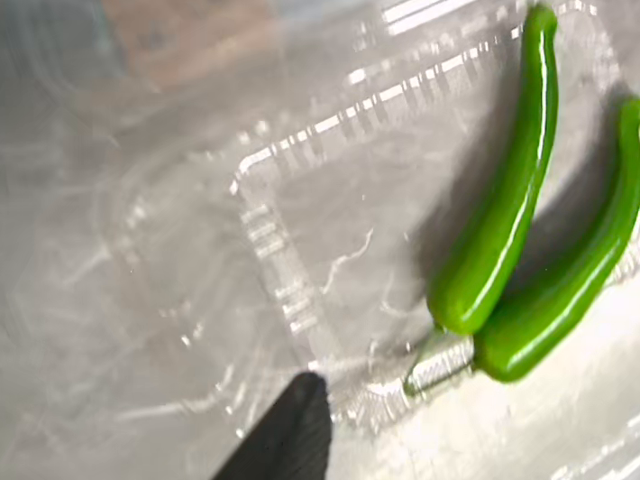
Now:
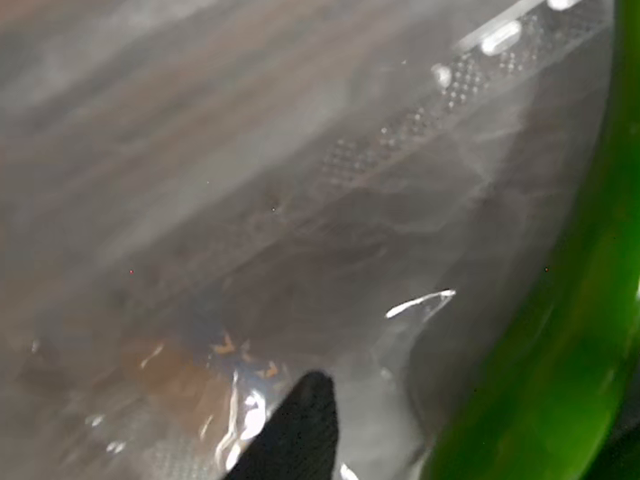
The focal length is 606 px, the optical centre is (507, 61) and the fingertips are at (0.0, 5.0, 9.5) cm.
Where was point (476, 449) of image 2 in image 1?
[458, 257]
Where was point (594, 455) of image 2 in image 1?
[520, 273]
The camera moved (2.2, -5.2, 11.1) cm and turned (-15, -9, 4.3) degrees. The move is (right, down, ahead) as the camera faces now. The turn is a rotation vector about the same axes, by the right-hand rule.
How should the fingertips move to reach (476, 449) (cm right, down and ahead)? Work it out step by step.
Match in image 1: (458, 257)
Lens distortion: small
Without the rotation = (458, 257) rotated by (15, 9, -4.3) degrees = (562, 91)
Shift in y = 91 - 449 = -358 px
Pixels from centre = 91 - 61 = 30 px
Depth = (focal length * move down - pixels from centre * move ahead) / shift = (606 * (-5.2) - 30 * 11.1) / (-358) = (-3151.2 - 333) / (-358) = -3484.2 / (-358) = 9.7 cm
Right of the camera ~ -0.5 cm
Down from the camera ~ 5.8 cm
From the fingertips = (right, down, depth) - fingertips = (-0.5, 5.8, 9.7) - (0.0, 5.0, 9.5) = (-0.5, 0.8, 0.2) cm
Between the fingers? yes
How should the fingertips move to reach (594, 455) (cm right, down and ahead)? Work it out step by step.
Match in image 1: (520, 273)
Lens distortion: small
Without the rotation = (520, 273) rotated by (15, 9, -4.3) degrees = (623, 103)
Shift in y = 103 - 455 = -352 px
Pixels from centre = 103 - 61 = 42 px
Depth = (focal length * move down - pixels from centre * move ahead) / shift = (606 * (-5.2) - 42 * 11.1) / (-352) = (-3151.2 - 466.2) / (-352) = -3617.4 / (-352) = 10.3 cm
Right of the camera ~ 1.5 cm
Down from the camera ~ 6.3 cm
From the fingertips = (right, down, depth) - fingertips = (1.5, 6.3, 10.3) - (0.0, 5.0, 9.5) = (1.5, 1.3, 0.8) cm
Between the fingers? maybe
